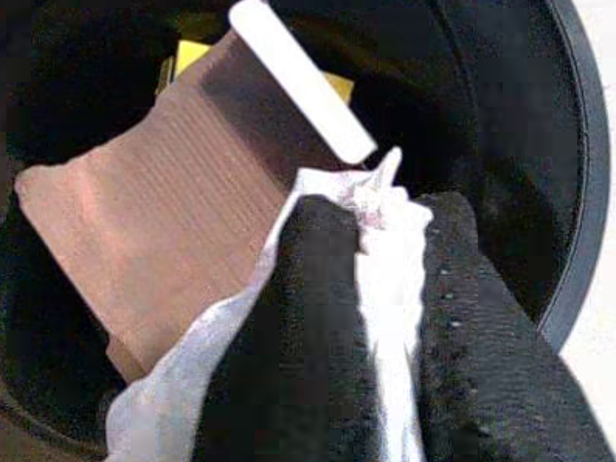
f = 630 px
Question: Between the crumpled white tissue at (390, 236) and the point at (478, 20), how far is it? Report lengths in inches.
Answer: 6.9 inches

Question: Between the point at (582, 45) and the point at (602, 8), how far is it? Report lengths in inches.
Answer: 14.8 inches

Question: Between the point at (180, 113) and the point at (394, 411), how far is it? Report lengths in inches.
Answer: 11.4 inches

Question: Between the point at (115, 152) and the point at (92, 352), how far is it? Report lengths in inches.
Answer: 4.0 inches

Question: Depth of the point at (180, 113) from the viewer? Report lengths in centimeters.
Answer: 33.3 centimeters

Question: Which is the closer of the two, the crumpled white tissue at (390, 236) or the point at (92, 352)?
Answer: the crumpled white tissue at (390, 236)

